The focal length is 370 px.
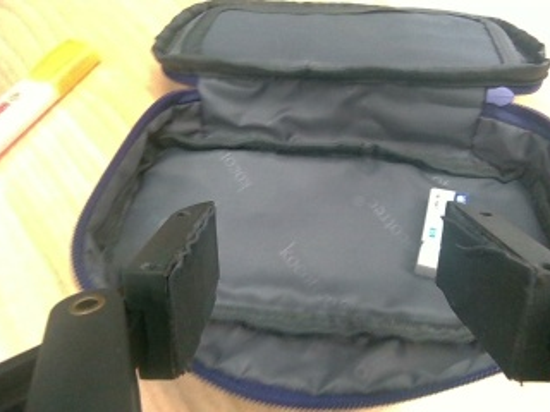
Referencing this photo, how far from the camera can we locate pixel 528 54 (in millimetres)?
198

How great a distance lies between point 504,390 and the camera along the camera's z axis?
0.150 metres

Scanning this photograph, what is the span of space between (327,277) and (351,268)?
0.012m

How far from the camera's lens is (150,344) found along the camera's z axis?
0.072 metres

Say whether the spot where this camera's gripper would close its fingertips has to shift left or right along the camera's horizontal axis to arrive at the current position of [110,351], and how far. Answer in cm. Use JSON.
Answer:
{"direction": "left", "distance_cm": 4.0}

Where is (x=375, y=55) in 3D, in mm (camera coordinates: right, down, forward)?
(54, -81, 196)

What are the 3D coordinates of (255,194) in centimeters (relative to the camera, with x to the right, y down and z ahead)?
(-1.0, -0.6, 19.1)

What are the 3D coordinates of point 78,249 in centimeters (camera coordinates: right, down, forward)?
(-7.3, 1.6, 14.3)

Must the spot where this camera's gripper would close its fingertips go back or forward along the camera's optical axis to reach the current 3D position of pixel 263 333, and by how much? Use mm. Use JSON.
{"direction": "forward", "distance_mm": 46}

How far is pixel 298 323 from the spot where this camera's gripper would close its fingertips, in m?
0.062

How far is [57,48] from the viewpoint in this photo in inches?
9.69

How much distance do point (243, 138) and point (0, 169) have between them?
0.461 ft

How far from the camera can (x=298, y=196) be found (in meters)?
0.189

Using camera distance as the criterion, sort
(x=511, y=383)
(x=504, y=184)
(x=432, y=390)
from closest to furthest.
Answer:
(x=432, y=390), (x=511, y=383), (x=504, y=184)

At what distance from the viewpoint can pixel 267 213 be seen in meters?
0.185

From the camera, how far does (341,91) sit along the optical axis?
19.7cm

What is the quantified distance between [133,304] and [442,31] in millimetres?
227

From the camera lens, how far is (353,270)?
0.550 ft

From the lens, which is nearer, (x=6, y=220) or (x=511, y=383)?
(x=511, y=383)

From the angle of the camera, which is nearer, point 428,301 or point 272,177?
point 428,301

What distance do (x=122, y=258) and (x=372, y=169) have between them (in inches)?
5.09

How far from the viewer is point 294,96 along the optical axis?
0.666 ft

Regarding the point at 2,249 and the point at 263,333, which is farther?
the point at 2,249

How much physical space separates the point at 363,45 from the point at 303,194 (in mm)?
93

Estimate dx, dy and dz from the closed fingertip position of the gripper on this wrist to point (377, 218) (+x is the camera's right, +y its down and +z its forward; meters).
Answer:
(0.035, -0.002, 0.069)

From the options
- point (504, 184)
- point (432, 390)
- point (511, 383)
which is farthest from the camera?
point (504, 184)

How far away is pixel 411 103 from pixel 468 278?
13.4 cm
